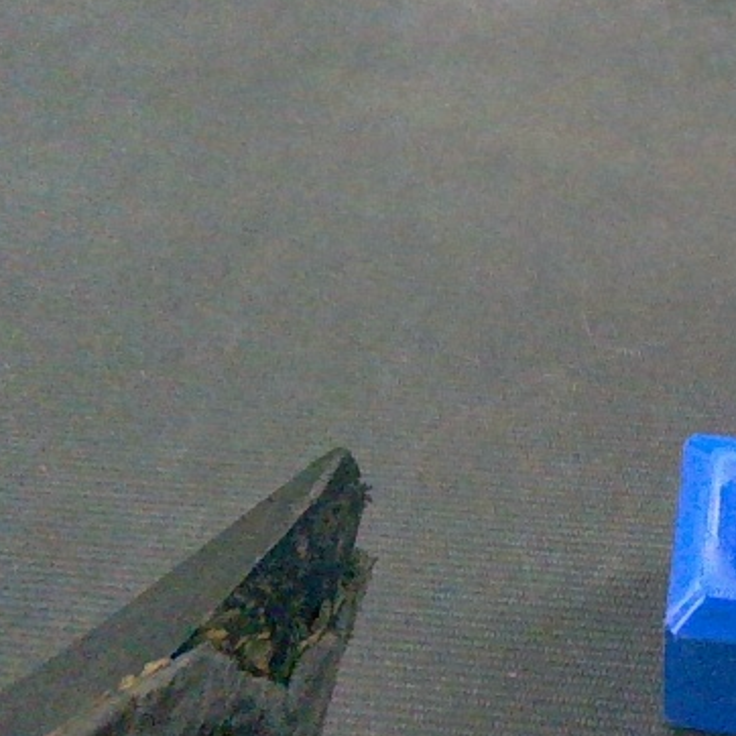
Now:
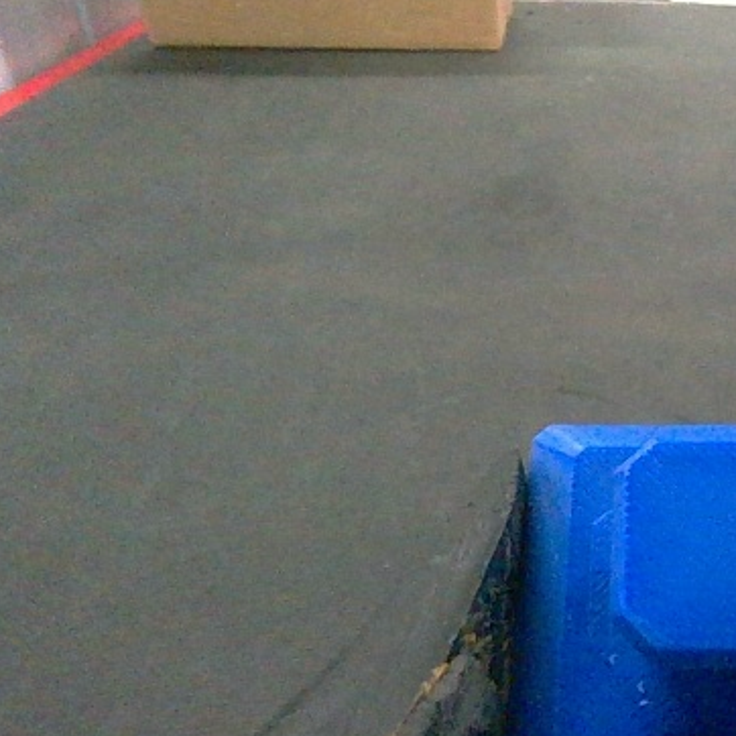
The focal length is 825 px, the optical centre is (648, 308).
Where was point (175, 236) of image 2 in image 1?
[280, 24]
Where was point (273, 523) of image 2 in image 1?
hidden
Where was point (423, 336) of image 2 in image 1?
[595, 225]
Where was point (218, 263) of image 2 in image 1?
[327, 70]
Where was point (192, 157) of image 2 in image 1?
out of view
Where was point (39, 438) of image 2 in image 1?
[58, 343]
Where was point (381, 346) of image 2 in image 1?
[532, 236]
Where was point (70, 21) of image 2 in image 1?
out of view
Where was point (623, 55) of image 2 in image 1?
out of view
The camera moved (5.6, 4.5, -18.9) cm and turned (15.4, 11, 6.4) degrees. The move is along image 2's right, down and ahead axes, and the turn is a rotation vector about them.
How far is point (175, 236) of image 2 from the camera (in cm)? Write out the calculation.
Same point in image 1: (280, 24)
Lens distortion: small
With the camera's turn undone = (280, 24) rotated by (-15.4, -11, -6.4) degrees = (75, 292)
Disparity in x = 75 - 175 = -100 px
Pixels from centre = 75 - 648 = -573 px
Depth = (focal length × move right - pixels from centre × move ahead) / disparity = (825 × 5.6 - (-573) × (-18.9)) / (-100) = (4620 - 10829.7) / (-100) = -6209.7 / (-100) = 62.1 cm
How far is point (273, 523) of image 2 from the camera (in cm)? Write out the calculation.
Same point in image 1: hidden, so can't triangulate
Estimated depth ≈ 38.1 cm
